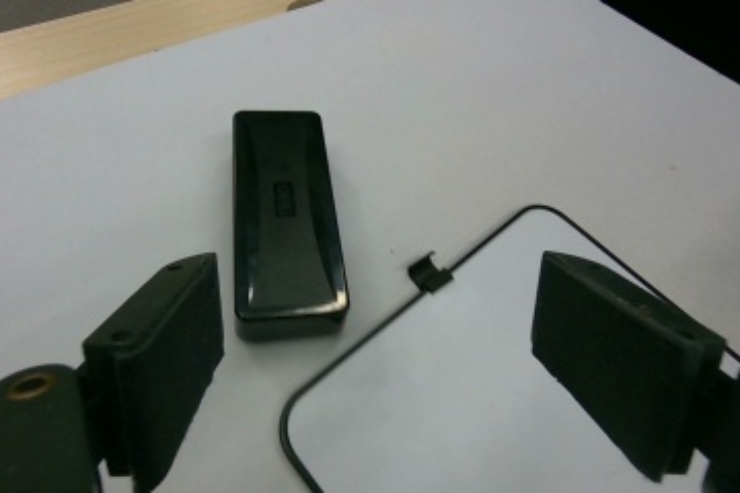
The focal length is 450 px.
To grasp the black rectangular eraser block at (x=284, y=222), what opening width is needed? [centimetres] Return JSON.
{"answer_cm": 4.8}
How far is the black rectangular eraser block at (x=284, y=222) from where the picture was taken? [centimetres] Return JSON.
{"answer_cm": 21.3}
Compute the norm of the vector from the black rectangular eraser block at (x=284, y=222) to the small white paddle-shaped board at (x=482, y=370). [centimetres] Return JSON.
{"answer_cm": 11.7}
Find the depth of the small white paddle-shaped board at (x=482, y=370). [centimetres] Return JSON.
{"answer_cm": 21.1}
